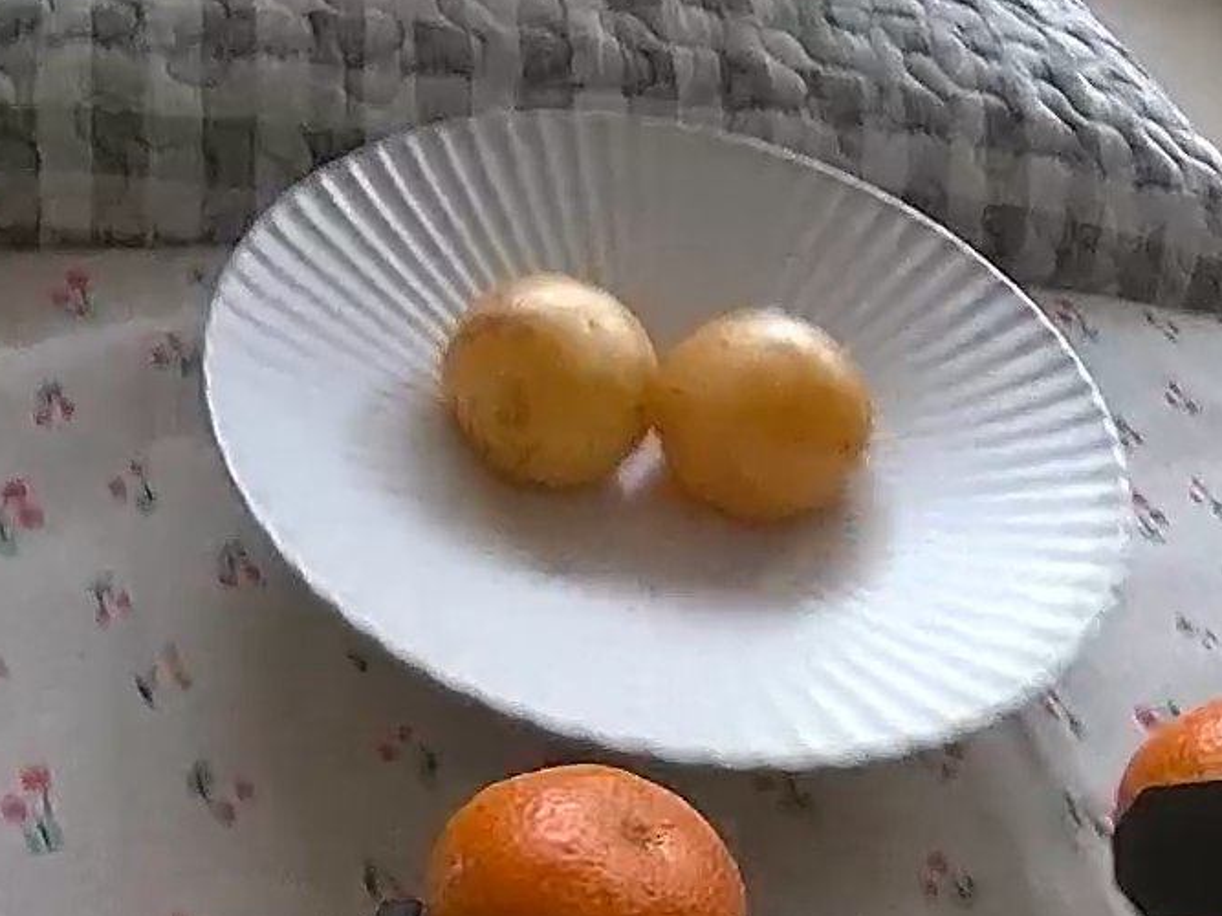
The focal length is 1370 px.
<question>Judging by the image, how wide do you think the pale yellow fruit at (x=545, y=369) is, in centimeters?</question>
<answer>I'd say 4.8 centimeters.</answer>
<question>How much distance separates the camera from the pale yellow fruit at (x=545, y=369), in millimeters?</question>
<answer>292 millimeters.</answer>
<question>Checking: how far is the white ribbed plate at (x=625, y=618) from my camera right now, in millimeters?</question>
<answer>Approximately 283 millimeters.</answer>
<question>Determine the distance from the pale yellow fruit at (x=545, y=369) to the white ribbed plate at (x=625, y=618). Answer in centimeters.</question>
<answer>My estimate is 5.7 centimeters.</answer>
